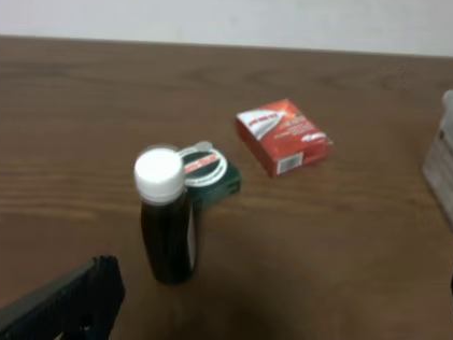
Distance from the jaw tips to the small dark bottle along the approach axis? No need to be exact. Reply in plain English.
Looking down the gripper's axis, the fingertips are behind the small dark bottle by 107 millimeters.
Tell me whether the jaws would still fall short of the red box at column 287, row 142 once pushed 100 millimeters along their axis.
Yes
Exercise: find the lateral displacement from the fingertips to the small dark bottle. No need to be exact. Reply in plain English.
With respect to the gripper tips, the lateral displacement of the small dark bottle is 70 millimeters to the left.
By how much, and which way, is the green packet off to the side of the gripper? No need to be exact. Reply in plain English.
Lining my fingers up with the green packet takes a sideways move of 61 millimeters to the left.
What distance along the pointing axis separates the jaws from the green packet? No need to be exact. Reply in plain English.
Only counting the approach direction, the green packet is forward of the fingertip plane by 212 millimeters.
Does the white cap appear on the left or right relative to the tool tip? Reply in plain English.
With respect to the fingers, the white cap is located on the left.
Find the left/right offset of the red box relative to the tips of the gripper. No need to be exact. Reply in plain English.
The lateral move that lines the hand up with the red box is 10 millimeters to the right.
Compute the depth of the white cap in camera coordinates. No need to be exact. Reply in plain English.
Seen from the camera, the white cap lies at a depth of 210 millimeters.
